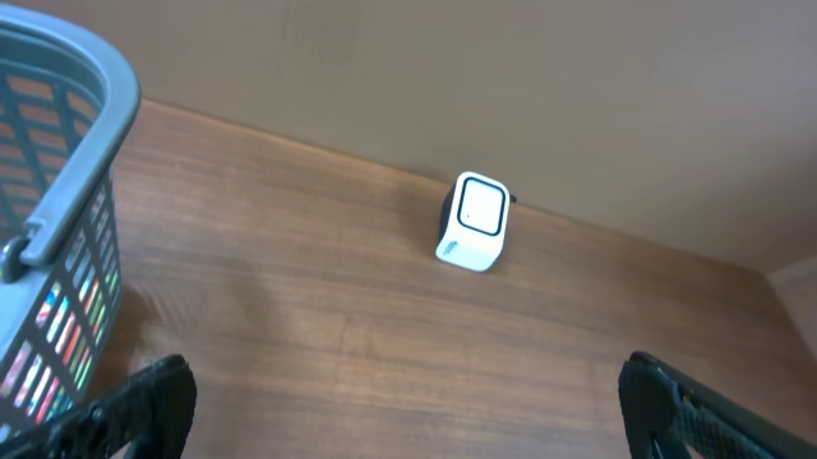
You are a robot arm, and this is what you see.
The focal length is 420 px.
Query: the move, not forward, that aims the claw at the grey basket at (69, 84)?
A) right: 0.227 m and down: 0.039 m
B) right: 0.227 m and up: 0.039 m
C) left: 0.227 m and up: 0.039 m
D) left: 0.227 m and down: 0.039 m
Result: C
Query: Along the direction of approach, how far does the grey basket at (69, 84) lie ahead of the tips?
A) 0.217 m
B) 0.425 m
C) 0.831 m
Result: A
